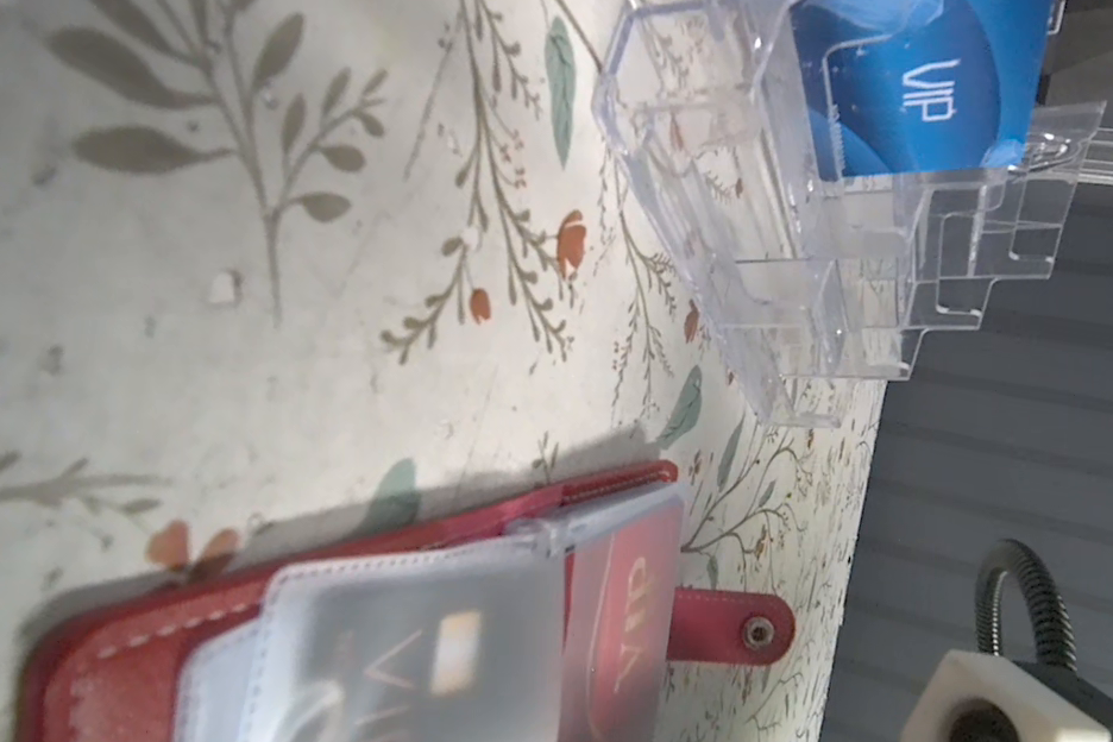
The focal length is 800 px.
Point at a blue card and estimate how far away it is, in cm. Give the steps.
Location: (923, 46)
Edge pixels: (798, 53), (1051, 16)
Size in pixels = sqrt((1051 - 798)^2 + (53 - 16)^2) = 256 px
Physical size: about 5.3 cm
Depth = focal length * physical size / size in pixels = 800 * 5.3 / 256 = 16.6 cm
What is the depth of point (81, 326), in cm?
7.4
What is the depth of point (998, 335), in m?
0.794
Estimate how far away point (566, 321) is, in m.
0.159
